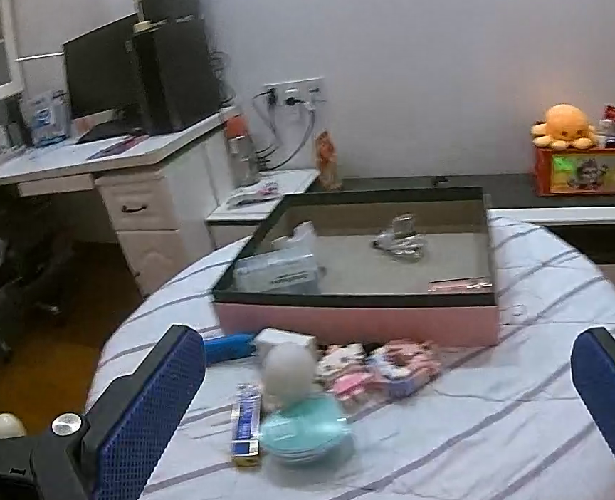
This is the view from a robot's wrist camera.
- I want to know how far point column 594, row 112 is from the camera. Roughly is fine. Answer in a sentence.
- The camera is separated from point column 594, row 112 by 1.2 metres.
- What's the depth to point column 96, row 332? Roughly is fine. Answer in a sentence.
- Along the camera's viewing axis, point column 96, row 332 is 1.8 metres out.
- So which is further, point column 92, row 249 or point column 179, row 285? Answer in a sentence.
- Comparing point column 179, row 285 and point column 92, row 249, the more distant object is point column 92, row 249.
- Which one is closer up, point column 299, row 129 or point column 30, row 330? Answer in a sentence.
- Between point column 299, row 129 and point column 30, row 330, the one more in the foreground is point column 299, row 129.
